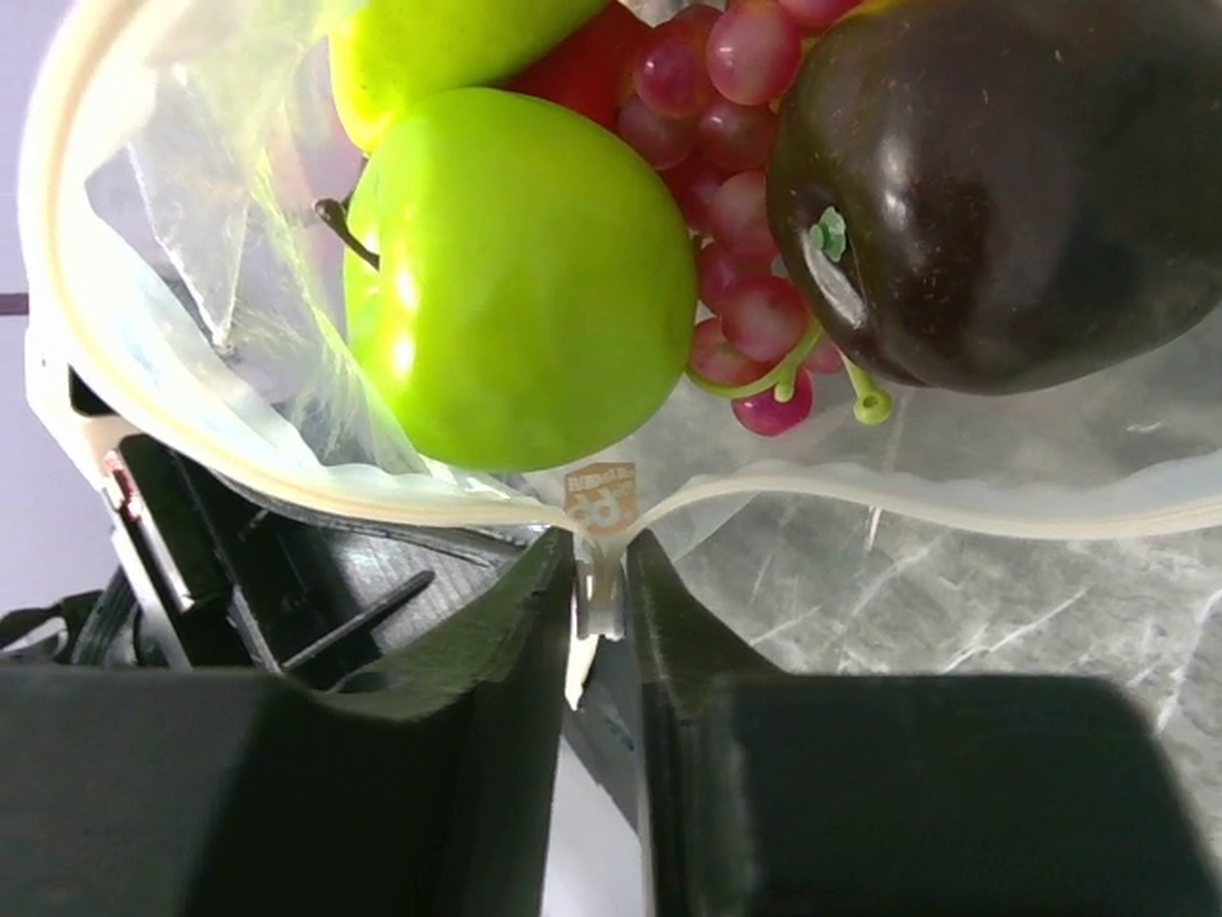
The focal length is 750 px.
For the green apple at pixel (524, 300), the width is 7.4 cm.
